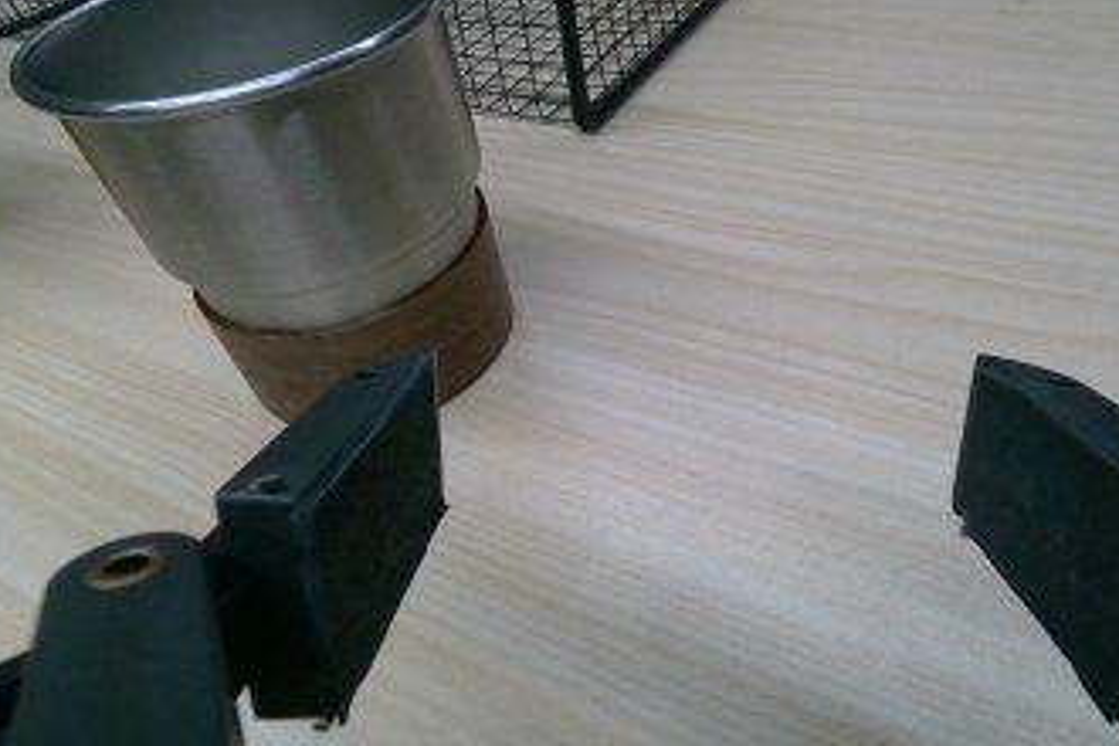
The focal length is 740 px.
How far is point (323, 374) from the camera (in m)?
0.157
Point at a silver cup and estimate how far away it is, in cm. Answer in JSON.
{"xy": [245, 83], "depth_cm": 11.2}
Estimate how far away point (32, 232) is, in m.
0.249
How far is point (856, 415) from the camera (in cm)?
16.2
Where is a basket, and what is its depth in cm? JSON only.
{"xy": [534, 38], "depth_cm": 32.5}
